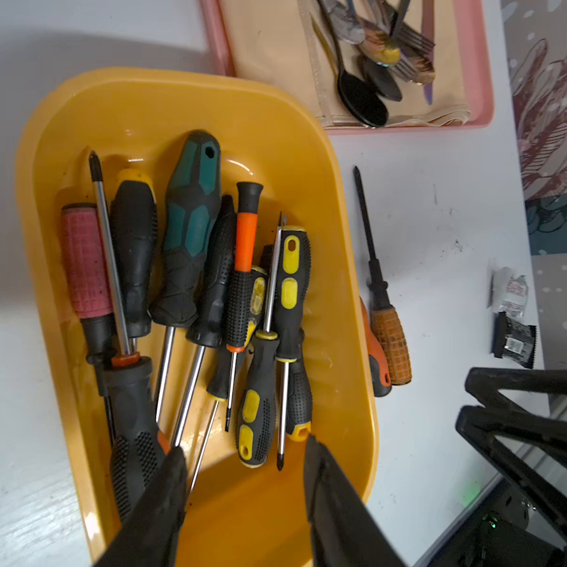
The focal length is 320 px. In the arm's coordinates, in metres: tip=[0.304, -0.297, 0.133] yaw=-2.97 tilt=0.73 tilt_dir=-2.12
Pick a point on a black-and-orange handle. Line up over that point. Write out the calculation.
Black-and-orange handle: at (131, 416)
Where the gripper would land: (154, 379)
Gap right in the image ≈ -0.018 m
Gap up in the image ≈ -0.011 m
Image right, in the arm's axes = (cos(yaw), sin(yaw)) = (cos(-2.97), sin(-2.97)) = (-0.985, -0.171)
Image up, in the arm's axes = (-sin(yaw), cos(yaw)) = (0.171, -0.985)
Move = gap right · image right + gap up · image up = -0.018 · (-0.985, -0.171) + (-0.011) · (0.171, -0.985) = (0.016, 0.014) m
New position = tip + move = (0.304, -0.297) + (0.016, 0.014) = (0.320, -0.283) m
Length of the move = √(0.016² + 0.014²) = 0.021 m
Lined up already (within 0.02 m)? 0.021 ≥ 0.02, so no
